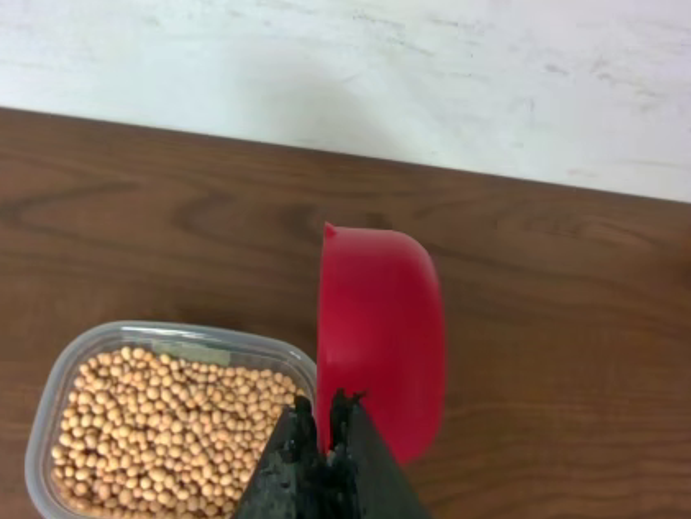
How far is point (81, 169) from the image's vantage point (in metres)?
0.430

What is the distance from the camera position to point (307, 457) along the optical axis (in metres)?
0.081

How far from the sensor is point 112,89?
1.422ft

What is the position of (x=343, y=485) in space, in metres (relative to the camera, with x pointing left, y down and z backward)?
(0.000, 0.030, -0.071)

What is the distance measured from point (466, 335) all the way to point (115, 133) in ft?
1.159

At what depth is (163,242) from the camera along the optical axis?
420 millimetres

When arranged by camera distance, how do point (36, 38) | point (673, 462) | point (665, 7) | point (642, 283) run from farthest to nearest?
point (642, 283) > point (673, 462) > point (665, 7) > point (36, 38)

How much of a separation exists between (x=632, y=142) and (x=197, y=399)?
47.6 cm

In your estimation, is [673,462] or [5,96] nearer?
[5,96]

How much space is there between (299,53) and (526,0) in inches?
6.78

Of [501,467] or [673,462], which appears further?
[673,462]

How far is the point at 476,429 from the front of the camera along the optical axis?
42.0 centimetres

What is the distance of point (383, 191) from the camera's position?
0.513 meters

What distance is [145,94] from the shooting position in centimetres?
44.2

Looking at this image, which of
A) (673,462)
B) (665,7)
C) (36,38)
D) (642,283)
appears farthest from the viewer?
(642,283)

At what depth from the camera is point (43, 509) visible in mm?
253

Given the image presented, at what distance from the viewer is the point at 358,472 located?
71mm

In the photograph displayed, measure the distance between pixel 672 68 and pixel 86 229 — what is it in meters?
0.502

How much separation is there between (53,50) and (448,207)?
0.370m

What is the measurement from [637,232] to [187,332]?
495 millimetres

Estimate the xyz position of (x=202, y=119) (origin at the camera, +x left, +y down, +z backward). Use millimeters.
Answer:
(129, -126, -471)

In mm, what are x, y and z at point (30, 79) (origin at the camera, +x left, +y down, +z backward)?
(258, -148, -417)

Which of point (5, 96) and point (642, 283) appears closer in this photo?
point (5, 96)
